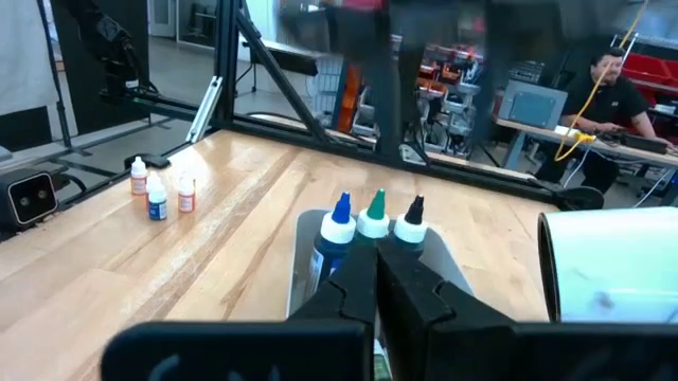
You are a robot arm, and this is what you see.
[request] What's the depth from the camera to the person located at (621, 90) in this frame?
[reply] The range from the camera to the person located at (621, 90) is 93.7 inches.
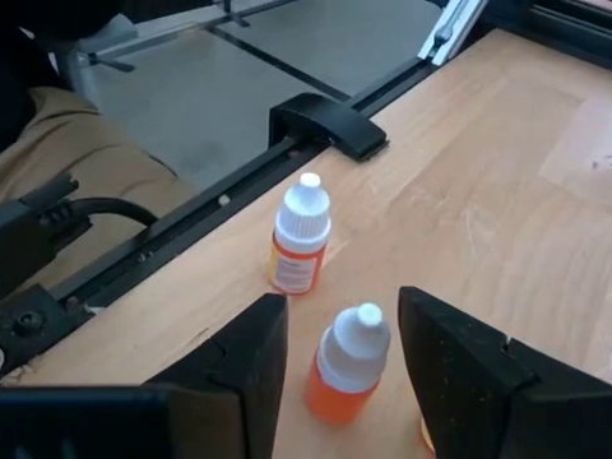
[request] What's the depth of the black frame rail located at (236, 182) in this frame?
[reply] The range from the camera to the black frame rail located at (236, 182) is 7.5 inches.
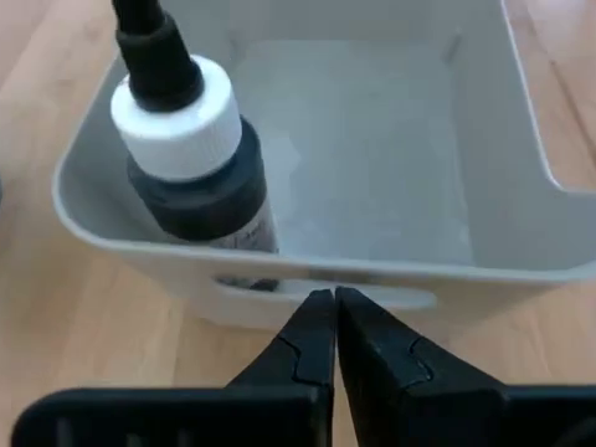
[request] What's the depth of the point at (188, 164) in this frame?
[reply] The range from the camera to the point at (188, 164) is 3.4 inches.
